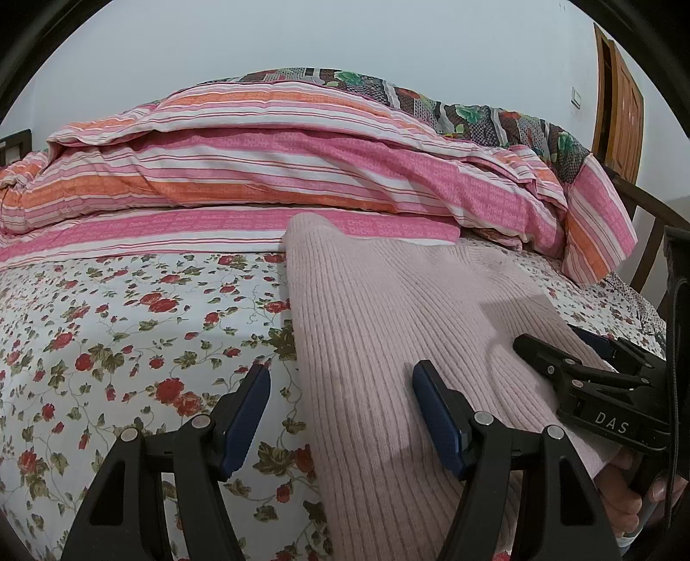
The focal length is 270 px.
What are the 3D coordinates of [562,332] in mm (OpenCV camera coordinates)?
(155, 23, 137)

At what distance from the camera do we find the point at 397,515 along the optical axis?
0.223 feet

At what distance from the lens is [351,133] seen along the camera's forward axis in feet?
1.004

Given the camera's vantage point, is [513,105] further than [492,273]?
Yes

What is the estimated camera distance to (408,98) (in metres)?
0.417

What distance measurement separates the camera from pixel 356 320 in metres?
0.144

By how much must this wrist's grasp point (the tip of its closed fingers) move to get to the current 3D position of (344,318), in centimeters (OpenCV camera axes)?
(0.2, -2.4, 1.4)

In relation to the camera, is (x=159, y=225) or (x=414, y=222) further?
(x=414, y=222)

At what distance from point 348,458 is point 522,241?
0.552 m

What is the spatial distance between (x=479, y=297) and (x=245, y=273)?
0.683 feet

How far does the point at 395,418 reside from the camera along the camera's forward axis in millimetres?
99

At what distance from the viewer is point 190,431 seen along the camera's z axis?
0.065m

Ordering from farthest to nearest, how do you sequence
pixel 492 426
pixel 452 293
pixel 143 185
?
pixel 143 185
pixel 452 293
pixel 492 426

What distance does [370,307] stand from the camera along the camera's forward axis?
0.506 feet

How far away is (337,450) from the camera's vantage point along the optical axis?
3.59 inches

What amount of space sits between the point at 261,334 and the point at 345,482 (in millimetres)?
121

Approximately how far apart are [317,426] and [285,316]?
11.2 cm

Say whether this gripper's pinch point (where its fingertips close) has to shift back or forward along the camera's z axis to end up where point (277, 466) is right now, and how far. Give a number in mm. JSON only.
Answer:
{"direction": "back", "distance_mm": 30}

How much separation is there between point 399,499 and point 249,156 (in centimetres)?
36.7

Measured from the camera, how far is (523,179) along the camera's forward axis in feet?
1.214

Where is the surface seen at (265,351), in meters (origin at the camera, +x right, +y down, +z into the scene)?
(-0.049, 0.034, 0.166)

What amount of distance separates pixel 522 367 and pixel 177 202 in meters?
0.422

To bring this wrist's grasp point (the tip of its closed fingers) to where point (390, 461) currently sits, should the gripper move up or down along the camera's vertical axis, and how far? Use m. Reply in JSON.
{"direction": "down", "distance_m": 0.026}

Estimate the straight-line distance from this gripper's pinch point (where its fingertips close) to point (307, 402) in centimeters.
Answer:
2.6

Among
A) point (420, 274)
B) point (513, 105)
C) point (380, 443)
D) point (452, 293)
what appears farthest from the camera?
point (513, 105)

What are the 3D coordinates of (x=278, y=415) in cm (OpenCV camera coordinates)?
(-3.2, 6.0, 12.6)

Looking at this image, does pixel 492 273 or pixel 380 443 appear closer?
pixel 380 443
